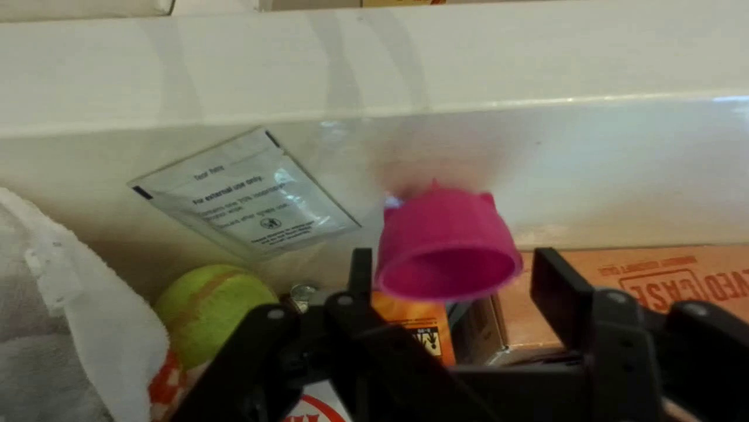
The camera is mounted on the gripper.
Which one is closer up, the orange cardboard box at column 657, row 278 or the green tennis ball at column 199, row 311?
The green tennis ball

